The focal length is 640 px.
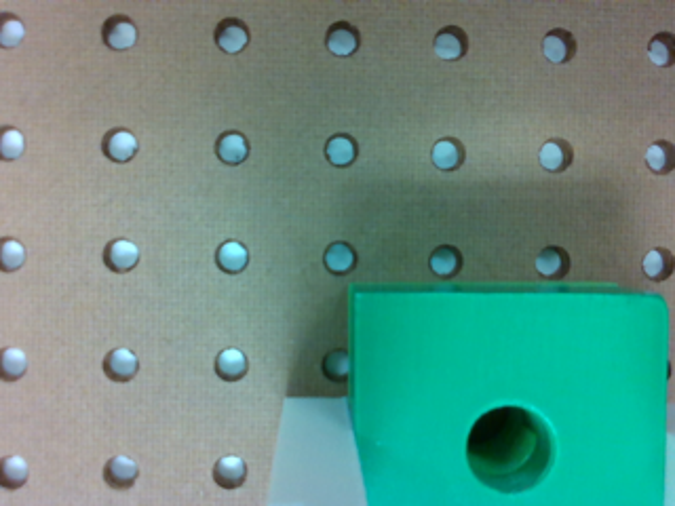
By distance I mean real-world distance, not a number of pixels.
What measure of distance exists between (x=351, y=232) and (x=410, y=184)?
0.018 metres

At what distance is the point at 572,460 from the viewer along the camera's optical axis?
0.038 m

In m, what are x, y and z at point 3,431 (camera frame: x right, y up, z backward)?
(-0.078, -0.042, -0.151)

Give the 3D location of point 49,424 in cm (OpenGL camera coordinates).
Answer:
(-6.7, -4.0, -15.1)

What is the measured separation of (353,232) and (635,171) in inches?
2.68

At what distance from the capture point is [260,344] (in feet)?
0.499

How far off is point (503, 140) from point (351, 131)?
1.40 inches

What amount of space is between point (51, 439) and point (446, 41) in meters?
0.131

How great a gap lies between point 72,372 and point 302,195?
6.7cm

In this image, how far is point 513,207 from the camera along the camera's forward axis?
153 millimetres

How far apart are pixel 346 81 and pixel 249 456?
9.1cm

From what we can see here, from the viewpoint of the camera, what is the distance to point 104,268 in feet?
0.492

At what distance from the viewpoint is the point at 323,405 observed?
5.80 inches

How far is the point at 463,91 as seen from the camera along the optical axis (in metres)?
0.151

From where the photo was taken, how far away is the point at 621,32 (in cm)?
15.2

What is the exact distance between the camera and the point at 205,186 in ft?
0.492

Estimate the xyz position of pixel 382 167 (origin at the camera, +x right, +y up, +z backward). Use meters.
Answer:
(0.010, 0.020, -0.151)

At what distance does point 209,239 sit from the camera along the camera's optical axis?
0.494ft
